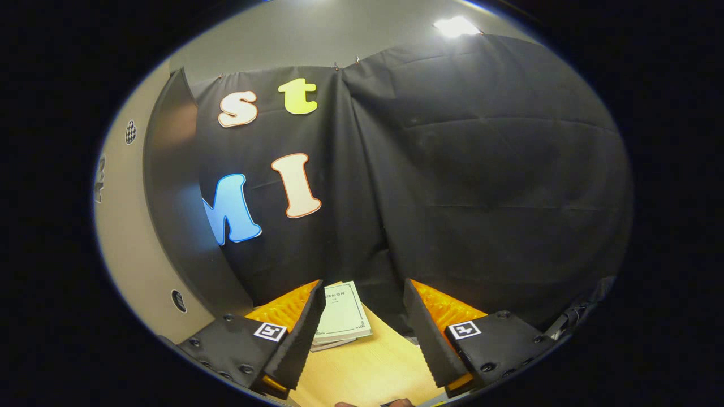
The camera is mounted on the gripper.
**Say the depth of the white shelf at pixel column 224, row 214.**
I'd need a view that shows the white shelf, and this one doesn't.

**Find a pale book and give the pixel.**
column 341, row 312

